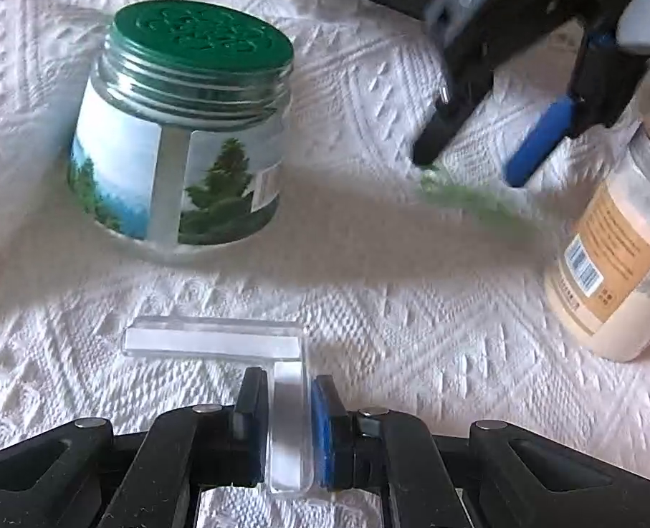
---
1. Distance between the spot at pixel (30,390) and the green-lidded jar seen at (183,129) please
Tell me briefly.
Just about 9.0 cm.
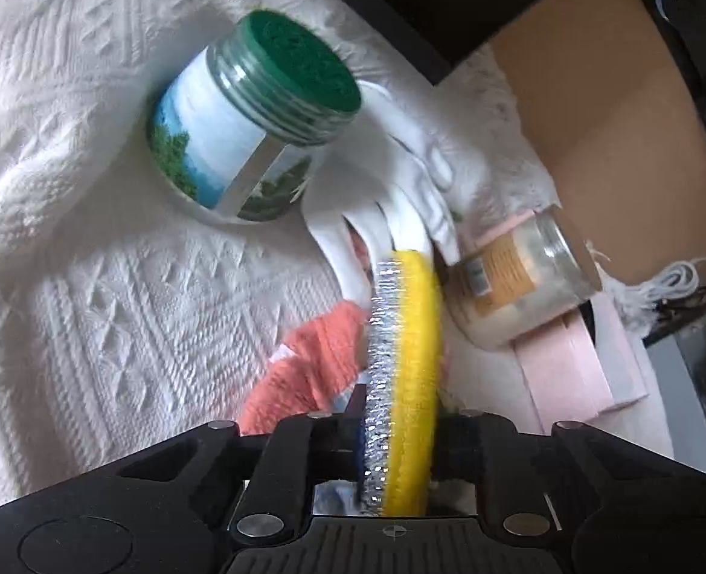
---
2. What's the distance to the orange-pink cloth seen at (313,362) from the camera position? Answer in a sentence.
That's 17.2 cm.
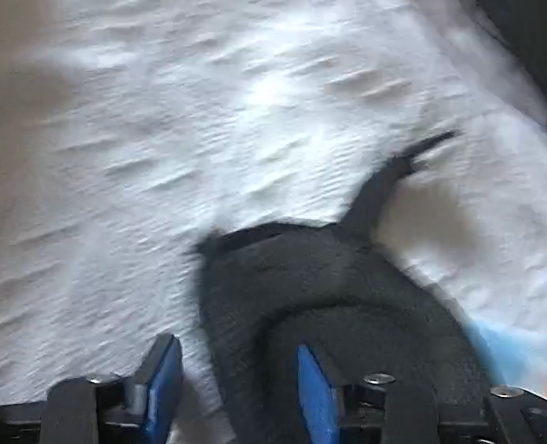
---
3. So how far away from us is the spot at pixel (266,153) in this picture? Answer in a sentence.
I'd estimate 23.1 cm.
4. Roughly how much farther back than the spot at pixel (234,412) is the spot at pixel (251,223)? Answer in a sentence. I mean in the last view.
My estimate is 4.8 cm.
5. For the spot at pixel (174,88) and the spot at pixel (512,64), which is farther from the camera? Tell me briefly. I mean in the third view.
The spot at pixel (512,64).
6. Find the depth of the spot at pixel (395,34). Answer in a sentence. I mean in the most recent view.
I'd estimate 27.3 cm.
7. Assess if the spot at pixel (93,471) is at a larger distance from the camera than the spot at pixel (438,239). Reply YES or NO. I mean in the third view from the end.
NO.
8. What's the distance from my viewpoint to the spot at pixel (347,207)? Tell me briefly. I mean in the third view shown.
22.9 cm from the camera.
